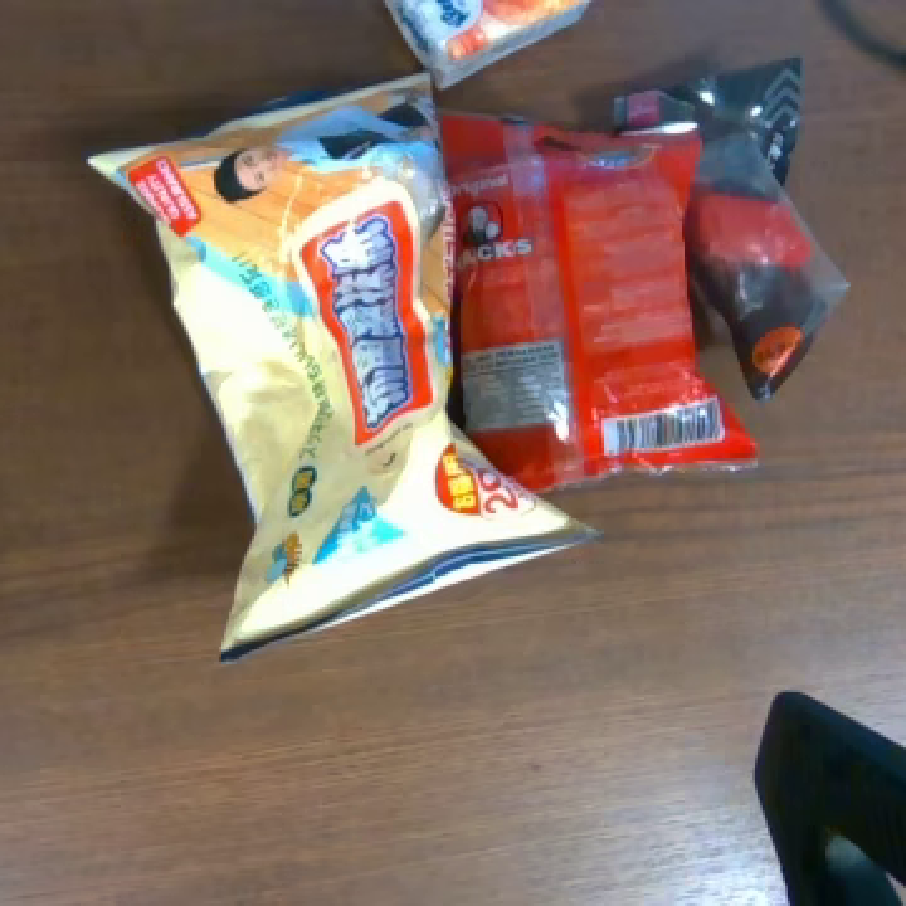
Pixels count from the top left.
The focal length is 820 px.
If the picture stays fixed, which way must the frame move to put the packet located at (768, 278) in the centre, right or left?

Right

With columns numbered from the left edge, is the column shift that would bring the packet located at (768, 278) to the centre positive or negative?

Negative

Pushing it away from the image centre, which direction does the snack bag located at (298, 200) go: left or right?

Left

